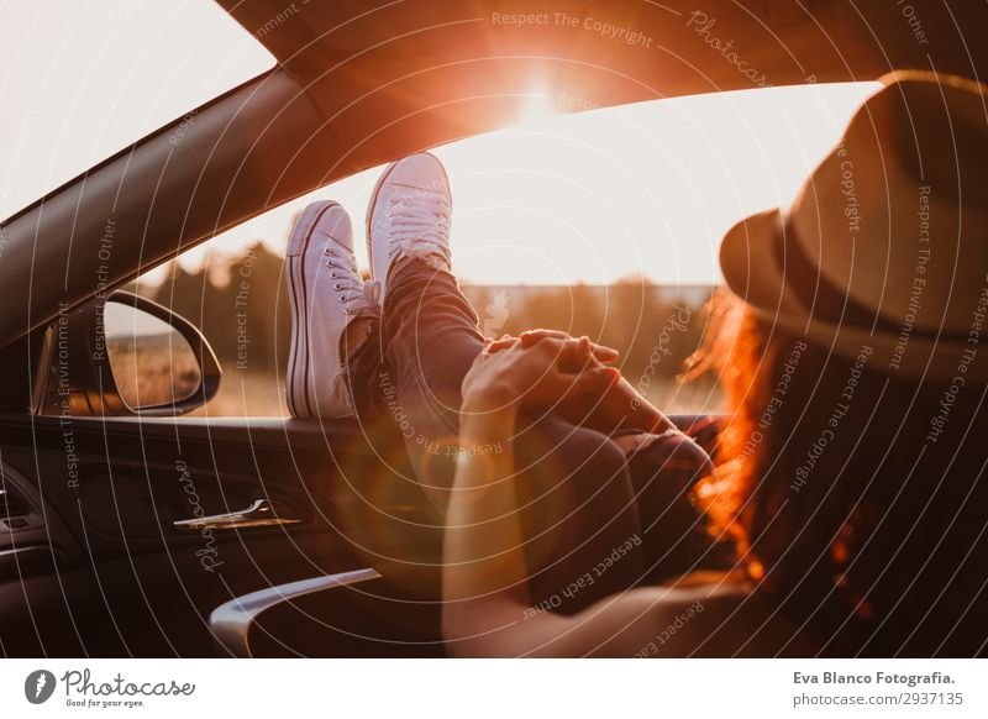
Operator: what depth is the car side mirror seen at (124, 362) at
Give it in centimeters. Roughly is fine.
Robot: Approx. 119 cm
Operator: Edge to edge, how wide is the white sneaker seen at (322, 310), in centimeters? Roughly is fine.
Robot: Approx. 10 cm
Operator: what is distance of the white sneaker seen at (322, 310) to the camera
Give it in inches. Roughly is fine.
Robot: Approx. 47 in
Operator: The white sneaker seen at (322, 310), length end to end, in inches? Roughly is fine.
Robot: Approx. 10 in
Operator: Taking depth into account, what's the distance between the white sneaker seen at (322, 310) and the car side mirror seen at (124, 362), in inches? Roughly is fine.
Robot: Approx. 10 in
